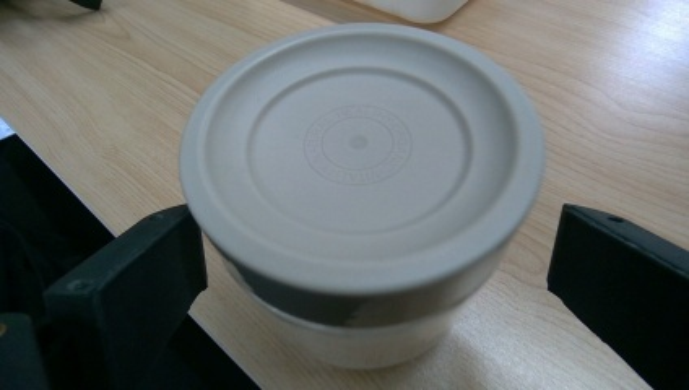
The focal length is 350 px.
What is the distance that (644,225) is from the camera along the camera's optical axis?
154 millimetres

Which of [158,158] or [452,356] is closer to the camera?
[452,356]

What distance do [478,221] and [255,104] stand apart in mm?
60

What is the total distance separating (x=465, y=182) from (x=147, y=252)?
0.210 feet

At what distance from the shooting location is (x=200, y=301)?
0.481 feet

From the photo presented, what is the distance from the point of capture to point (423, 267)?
6.0 centimetres

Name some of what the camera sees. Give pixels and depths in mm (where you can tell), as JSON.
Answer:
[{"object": "tub", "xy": [415, 5]}, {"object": "container", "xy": [358, 147], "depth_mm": 83}]

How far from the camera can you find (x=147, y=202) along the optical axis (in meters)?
0.18

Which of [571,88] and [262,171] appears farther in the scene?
[571,88]

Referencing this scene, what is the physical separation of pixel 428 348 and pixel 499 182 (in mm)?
85

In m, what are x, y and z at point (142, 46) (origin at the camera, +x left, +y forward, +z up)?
(0.150, 0.261, 0.110)

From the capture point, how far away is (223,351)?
136 millimetres

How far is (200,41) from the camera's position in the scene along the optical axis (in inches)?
10.22

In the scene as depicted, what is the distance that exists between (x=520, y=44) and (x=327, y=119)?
0.680 ft

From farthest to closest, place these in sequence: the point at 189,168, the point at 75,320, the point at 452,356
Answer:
the point at 452,356 → the point at 189,168 → the point at 75,320

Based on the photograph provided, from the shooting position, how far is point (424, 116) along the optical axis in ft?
0.28

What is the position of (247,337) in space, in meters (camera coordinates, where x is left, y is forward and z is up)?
(0.037, 0.137, -0.056)

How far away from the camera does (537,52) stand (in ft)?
0.75
